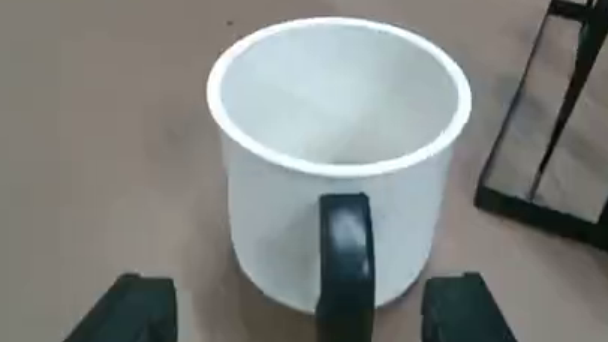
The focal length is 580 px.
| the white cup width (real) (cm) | 8 |
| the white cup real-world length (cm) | 12 |
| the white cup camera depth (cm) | 27 |
